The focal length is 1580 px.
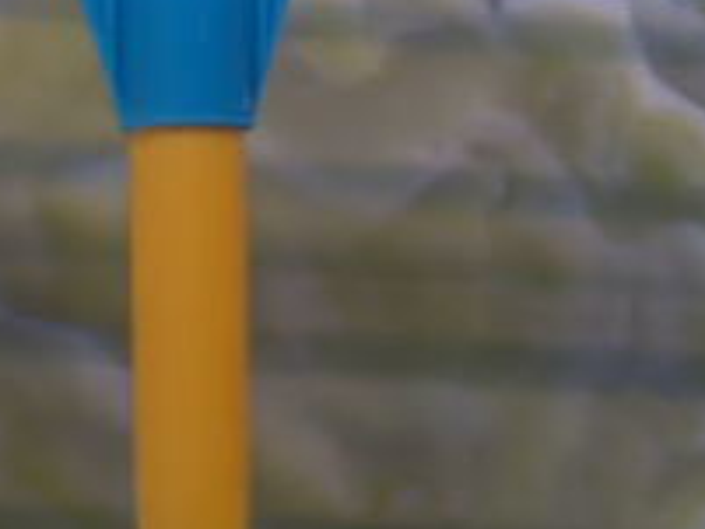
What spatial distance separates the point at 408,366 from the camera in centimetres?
34.7

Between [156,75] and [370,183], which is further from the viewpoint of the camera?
[370,183]

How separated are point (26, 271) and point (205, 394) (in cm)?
18.7

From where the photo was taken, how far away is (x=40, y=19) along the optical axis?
35.4cm

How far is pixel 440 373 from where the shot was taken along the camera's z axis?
348 millimetres

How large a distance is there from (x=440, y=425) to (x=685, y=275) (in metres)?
0.07

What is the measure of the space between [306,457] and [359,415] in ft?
0.05

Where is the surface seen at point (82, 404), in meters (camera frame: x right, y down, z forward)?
(-0.057, 0.029, 0.331)

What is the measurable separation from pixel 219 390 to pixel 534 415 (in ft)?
0.65

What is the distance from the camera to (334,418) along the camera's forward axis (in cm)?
34.1

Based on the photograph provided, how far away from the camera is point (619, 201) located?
0.37 meters

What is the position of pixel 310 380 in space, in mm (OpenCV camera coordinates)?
(-9, 25, 342)

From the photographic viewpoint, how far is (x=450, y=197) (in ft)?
1.18

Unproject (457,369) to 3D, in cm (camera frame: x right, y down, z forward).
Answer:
(2.3, 2.3, 34.9)

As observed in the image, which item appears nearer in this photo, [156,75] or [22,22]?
[156,75]

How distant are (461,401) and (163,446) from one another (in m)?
0.19

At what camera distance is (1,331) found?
33.2cm

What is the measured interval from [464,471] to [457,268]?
4.5cm

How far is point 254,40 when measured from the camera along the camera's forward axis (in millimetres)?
163

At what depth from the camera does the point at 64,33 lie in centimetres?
35.4
